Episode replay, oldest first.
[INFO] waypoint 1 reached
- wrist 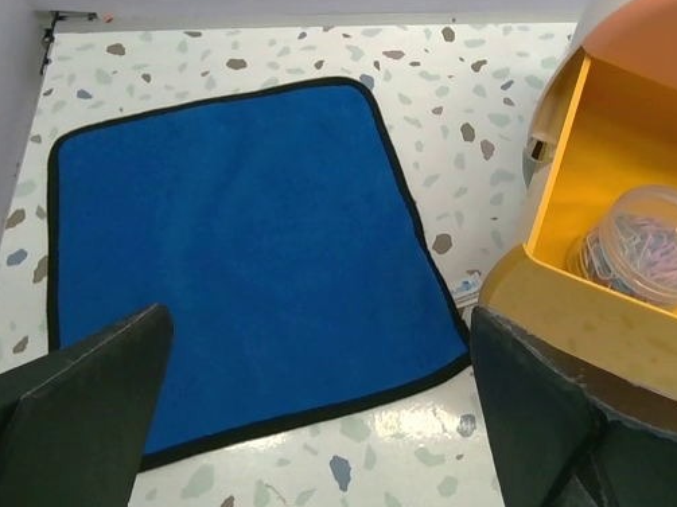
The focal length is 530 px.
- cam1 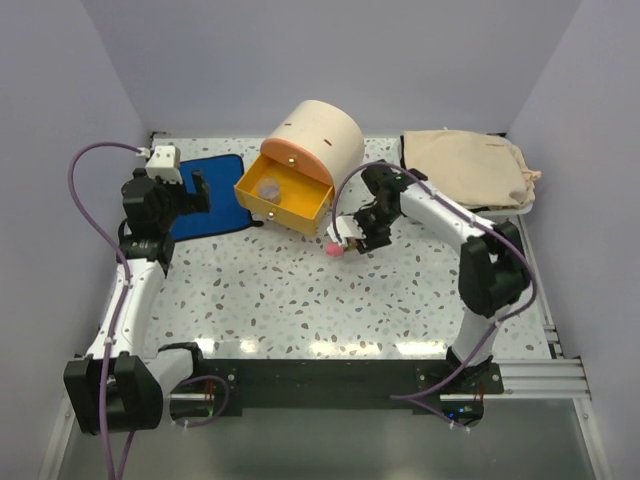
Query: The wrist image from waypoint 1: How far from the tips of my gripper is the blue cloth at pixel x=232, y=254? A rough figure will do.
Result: 26 cm
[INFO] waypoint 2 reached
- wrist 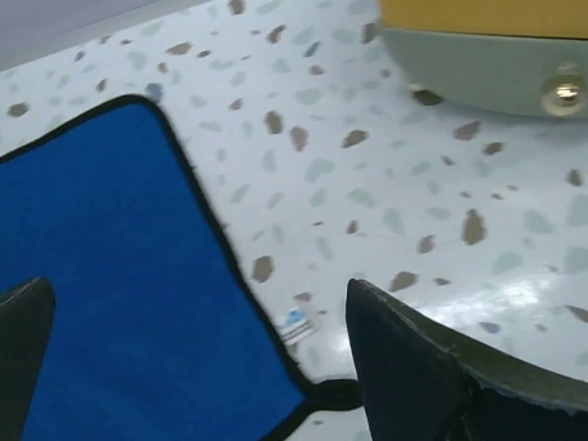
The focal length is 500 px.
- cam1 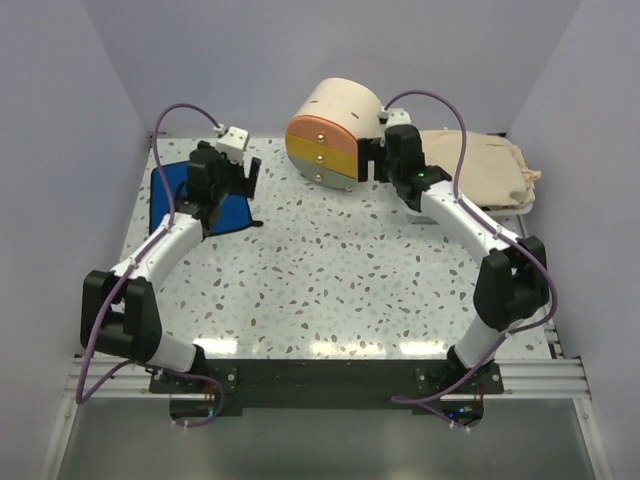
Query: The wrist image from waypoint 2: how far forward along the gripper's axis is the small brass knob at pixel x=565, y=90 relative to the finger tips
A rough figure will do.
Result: 15 cm
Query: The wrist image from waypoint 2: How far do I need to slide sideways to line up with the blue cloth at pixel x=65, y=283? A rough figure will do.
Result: 11 cm to the left
